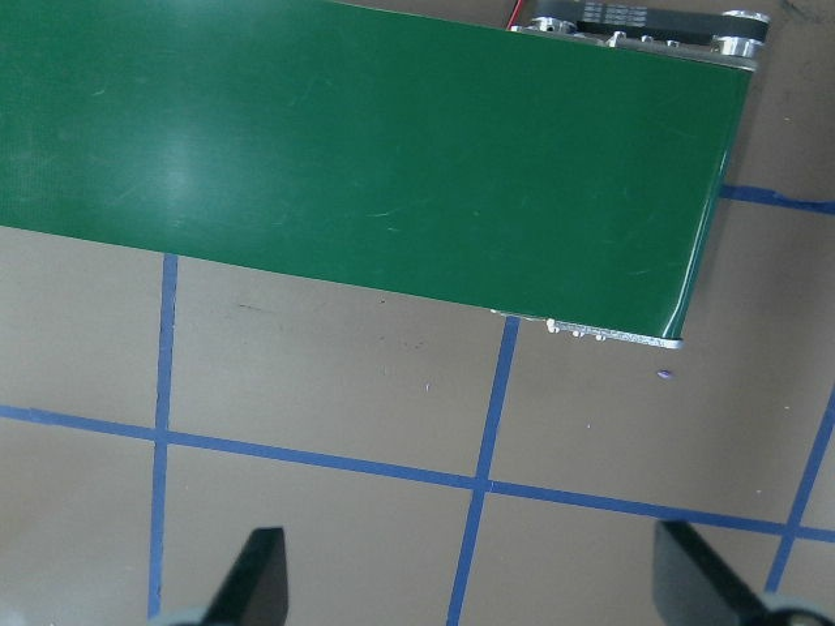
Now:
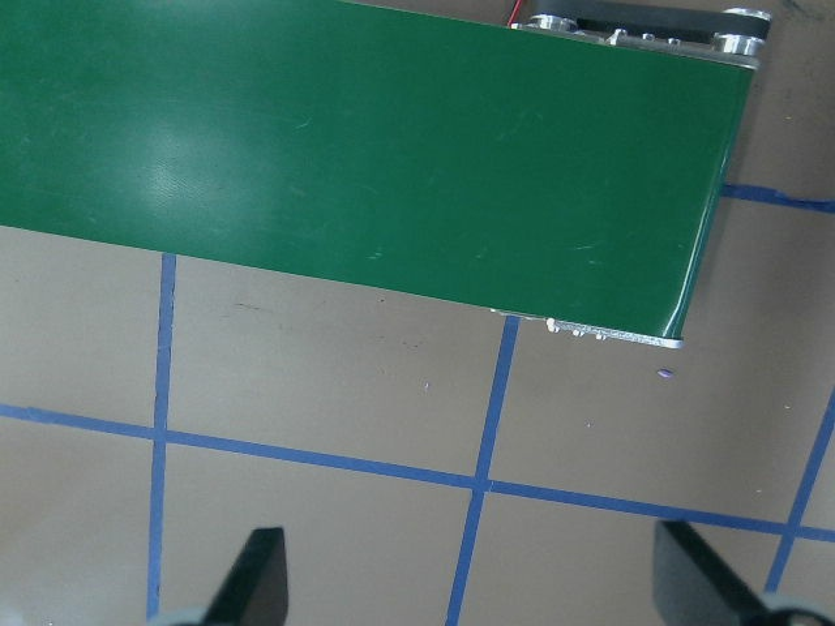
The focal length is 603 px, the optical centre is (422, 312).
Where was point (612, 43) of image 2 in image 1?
[611, 45]
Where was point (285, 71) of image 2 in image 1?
[286, 73]
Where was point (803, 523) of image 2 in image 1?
[802, 524]
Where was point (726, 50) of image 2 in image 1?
[724, 52]
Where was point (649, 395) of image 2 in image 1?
[648, 396]
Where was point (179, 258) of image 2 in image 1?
[181, 260]
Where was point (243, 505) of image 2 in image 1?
[244, 506]
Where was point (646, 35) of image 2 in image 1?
[645, 38]
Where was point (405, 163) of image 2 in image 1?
[405, 165]
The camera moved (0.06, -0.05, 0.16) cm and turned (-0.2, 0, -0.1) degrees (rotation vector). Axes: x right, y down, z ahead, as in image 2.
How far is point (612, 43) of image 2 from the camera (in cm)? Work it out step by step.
Match in image 1: (611, 45)
Lens distortion: small
Corrected for the turn = (611, 45) rotated by (0.2, 0, 0.1) degrees = (612, 43)
Shift in x = 612 - 612 = 0 px, too small to triangulate
Depth ≈ 31.6 cm
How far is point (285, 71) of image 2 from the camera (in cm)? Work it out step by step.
Match in image 1: (286, 73)
Lens distortion: small
Corrected for the turn = (286, 73) rotated by (0.2, 0, 0.1) degrees = (286, 70)
Shift in x = 286 - 285 = 1 px, too small to triangulate
Depth ≈ 32.4 cm
